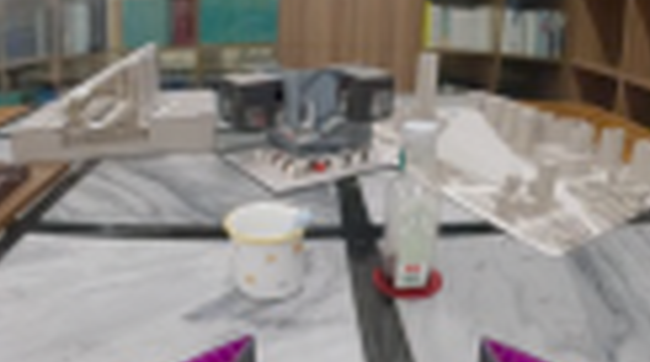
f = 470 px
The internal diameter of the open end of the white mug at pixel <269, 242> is 88 mm.
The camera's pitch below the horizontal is 22 deg.
